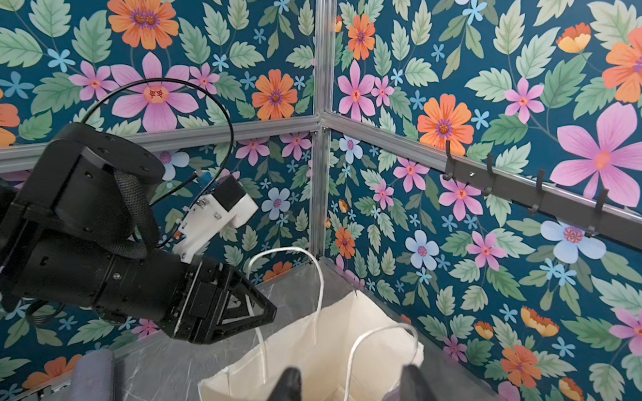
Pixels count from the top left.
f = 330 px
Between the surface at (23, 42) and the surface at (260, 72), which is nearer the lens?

the surface at (23, 42)

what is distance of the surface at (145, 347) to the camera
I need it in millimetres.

705 millimeters

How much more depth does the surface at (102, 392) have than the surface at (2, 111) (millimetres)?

80 millimeters

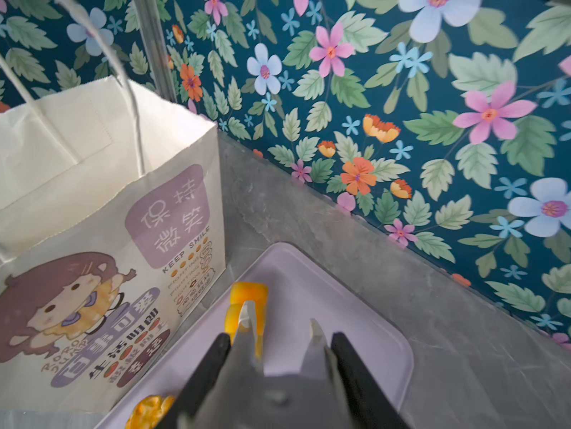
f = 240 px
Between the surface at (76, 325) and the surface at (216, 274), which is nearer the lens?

the surface at (76, 325)

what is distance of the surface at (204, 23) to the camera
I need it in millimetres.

492 millimeters

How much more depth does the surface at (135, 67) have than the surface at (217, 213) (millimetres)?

320 millimeters

